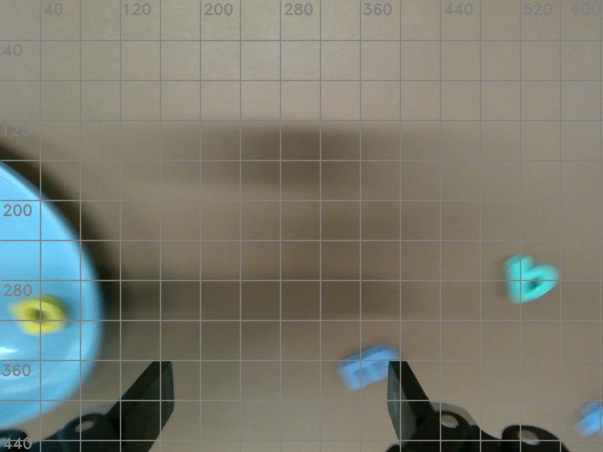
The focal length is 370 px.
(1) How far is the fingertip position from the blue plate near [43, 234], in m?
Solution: 0.159 m.
